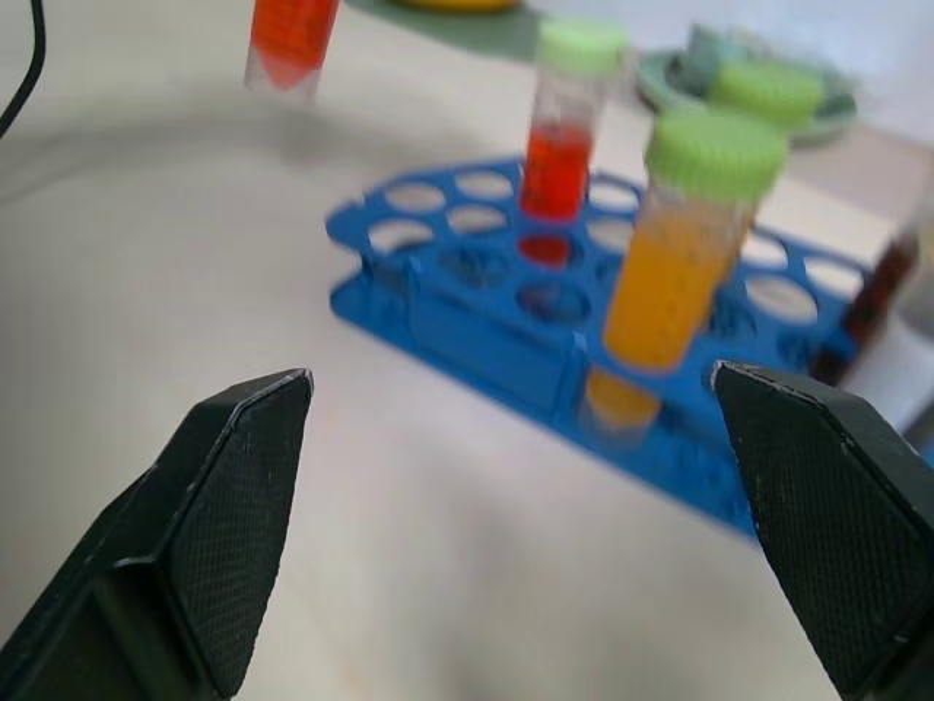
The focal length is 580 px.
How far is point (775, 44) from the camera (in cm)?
56.0
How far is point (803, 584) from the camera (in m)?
0.07
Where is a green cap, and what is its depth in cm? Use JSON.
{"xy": [715, 154], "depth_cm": 14.1}
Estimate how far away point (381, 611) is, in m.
0.17
